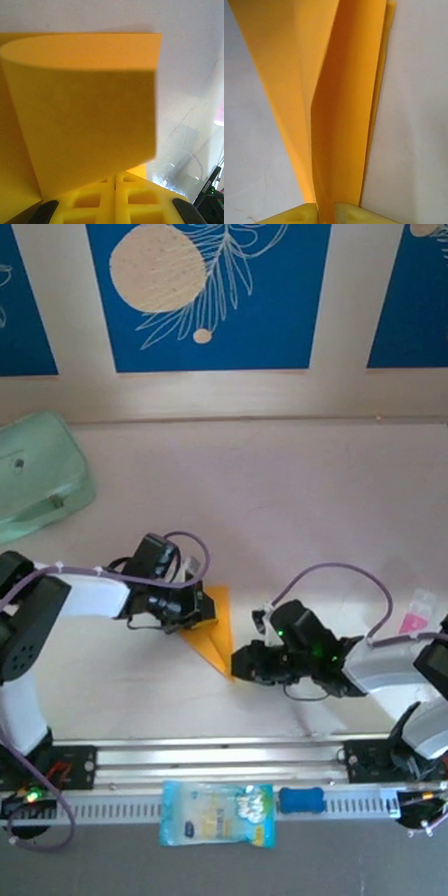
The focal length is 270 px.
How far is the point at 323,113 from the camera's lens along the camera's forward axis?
92mm

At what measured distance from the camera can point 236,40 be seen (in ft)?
0.478

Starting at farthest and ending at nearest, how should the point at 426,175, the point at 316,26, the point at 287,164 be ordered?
1. the point at 287,164
2. the point at 316,26
3. the point at 426,175

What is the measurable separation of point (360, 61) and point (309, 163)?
4.7 cm

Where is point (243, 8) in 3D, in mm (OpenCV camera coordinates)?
(-45, -50, 131)

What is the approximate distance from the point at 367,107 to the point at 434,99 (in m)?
0.020

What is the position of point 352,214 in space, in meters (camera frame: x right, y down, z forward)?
(0.005, 0.031, 0.081)

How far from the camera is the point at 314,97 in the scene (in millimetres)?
92

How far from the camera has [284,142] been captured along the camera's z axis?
12.0cm

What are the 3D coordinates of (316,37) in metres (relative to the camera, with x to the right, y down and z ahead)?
(-0.007, -0.025, 0.093)

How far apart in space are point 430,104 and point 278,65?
69 millimetres

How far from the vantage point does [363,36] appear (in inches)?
3.11

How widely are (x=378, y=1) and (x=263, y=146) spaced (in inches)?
3.61

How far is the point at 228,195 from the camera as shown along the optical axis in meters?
0.183

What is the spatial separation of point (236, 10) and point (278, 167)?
0.081 metres

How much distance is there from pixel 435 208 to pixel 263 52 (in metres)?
0.093

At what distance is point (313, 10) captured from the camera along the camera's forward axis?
0.093m

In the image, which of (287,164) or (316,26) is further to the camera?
(287,164)

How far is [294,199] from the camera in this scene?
121 mm

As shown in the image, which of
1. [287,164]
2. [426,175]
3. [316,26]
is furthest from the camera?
[287,164]

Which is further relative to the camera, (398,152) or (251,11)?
(251,11)

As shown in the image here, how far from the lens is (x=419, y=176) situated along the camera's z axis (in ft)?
0.242

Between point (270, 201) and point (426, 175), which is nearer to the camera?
point (426, 175)
